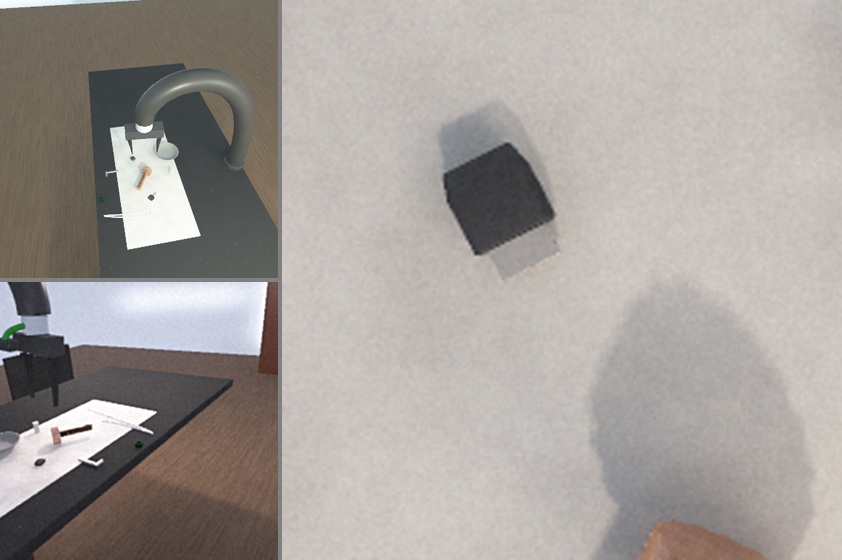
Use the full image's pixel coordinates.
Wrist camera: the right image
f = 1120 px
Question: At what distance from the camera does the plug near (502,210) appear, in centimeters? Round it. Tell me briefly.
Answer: The estimated depth of the plug near (502,210) from the camera is 26 cm.

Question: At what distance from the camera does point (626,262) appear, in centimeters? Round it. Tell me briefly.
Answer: The estimated depth of point (626,262) from the camera is 27 cm.

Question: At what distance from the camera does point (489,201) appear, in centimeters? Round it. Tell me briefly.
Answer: The estimated depth of point (489,201) from the camera is 26 cm.

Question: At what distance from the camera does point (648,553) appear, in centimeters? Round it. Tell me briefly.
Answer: The estimated depth of point (648,553) from the camera is 24 cm.

